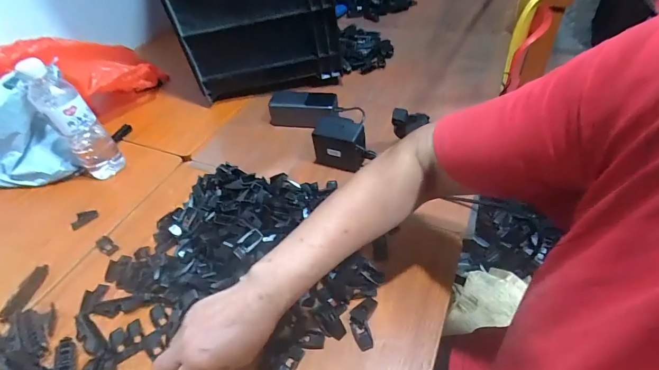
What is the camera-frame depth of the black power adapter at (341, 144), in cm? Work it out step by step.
Edges: (338, 116), (338, 169)
True span across the view ≈ 8.7 cm
Span in pixels = 169 − 116 = 53 px
Focal length ≈ 360 px
Depth = focal length × true span ÷ span in pixels = 360 × 8.7 ÷ 53 = 59.1 cm
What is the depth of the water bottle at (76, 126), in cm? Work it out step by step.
Edges: (24, 59), (114, 175)
True span across the view ≈ 24.1 cm
Span in pixels = √((114 − 24)² + (175 − 59)²) = 147 px
Depth = focal length × true span ÷ span in pixels = 360 × 24.1 ÷ 147 = 59.0 cm
